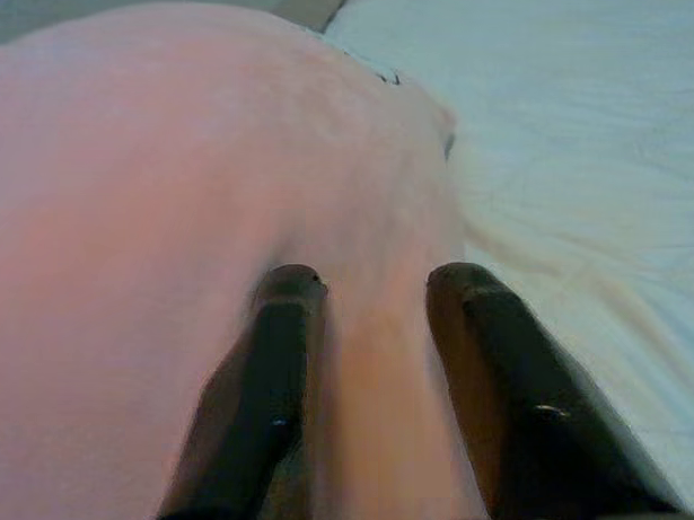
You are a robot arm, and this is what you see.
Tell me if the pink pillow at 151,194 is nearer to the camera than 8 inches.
Yes.

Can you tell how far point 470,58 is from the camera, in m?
About 0.516 metres.

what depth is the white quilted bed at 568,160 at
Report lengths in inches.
About 13.9 inches.

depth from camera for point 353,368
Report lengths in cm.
About 11.0 centimetres.

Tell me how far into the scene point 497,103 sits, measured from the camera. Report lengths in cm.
About 43.3 centimetres.

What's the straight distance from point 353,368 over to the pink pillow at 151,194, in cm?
About 6.2 centimetres.

